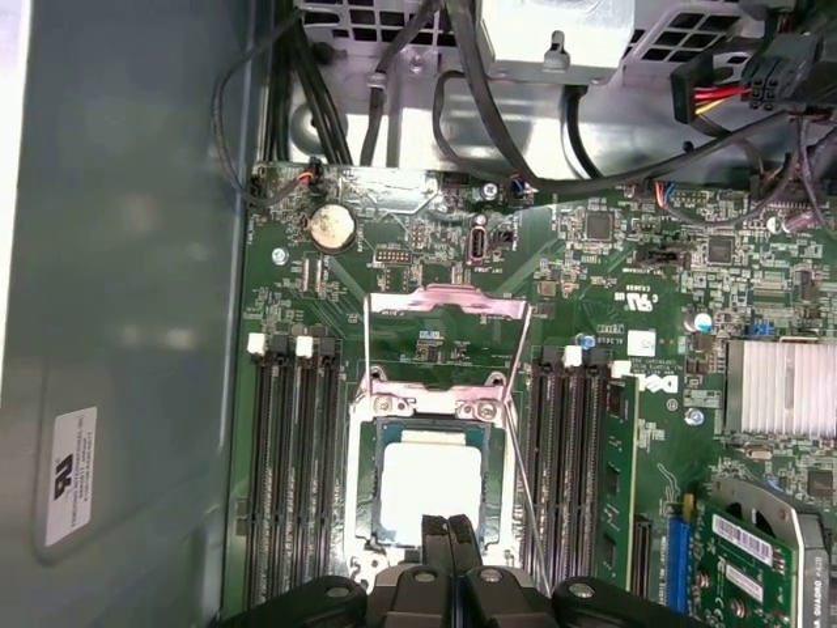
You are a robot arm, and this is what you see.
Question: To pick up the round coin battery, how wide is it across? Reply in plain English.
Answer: Width-wise, the round coin battery comes in at 2.0 cm.

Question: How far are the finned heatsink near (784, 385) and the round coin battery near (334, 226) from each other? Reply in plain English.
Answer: The vector from the finned heatsink to the round coin battery has a length of 21.4 cm.

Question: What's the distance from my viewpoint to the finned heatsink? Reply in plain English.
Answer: The finned heatsink lies at roughly 23.0 cm from the camera.

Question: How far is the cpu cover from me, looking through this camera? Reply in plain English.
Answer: In this image, the depth of the cpu cover is roughly 23.6 cm.

